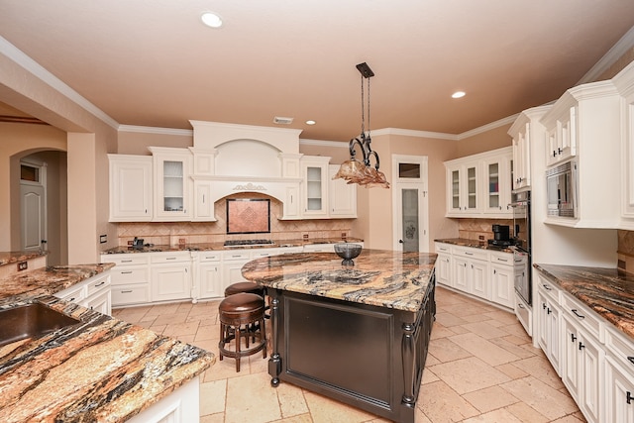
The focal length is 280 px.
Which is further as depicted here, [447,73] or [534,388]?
[447,73]

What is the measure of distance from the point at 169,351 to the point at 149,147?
4058 millimetres

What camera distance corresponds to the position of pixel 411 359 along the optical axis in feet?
5.73

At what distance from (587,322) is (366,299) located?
140 cm

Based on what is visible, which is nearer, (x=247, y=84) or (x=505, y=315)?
(x=247, y=84)

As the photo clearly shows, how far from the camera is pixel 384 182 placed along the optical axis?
280 centimetres

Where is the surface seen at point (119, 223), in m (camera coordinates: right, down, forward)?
(-3.16, 0.19, 4.40)

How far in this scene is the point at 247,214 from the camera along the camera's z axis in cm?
496

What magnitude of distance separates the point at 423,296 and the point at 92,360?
1.70m

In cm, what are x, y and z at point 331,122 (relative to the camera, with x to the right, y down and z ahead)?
(23, -141, 436)

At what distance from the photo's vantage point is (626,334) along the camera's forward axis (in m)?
1.33

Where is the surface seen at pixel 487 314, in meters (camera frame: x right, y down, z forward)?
(2.28, 1.38, 3.67)

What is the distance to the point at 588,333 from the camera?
171 centimetres

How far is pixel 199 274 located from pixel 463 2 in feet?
14.1

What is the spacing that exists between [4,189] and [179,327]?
3.45 m

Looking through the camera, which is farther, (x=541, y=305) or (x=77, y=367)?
(x=541, y=305)

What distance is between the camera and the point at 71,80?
2920 millimetres

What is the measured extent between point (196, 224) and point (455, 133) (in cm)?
489

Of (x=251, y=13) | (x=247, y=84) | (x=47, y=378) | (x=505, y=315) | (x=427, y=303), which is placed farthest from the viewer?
(x=505, y=315)

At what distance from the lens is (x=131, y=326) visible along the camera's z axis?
4.46 feet

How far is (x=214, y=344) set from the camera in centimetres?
292

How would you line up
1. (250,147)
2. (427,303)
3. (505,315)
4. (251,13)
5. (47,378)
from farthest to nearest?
(250,147) > (505,315) > (427,303) > (251,13) > (47,378)

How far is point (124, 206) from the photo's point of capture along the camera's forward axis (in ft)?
13.6
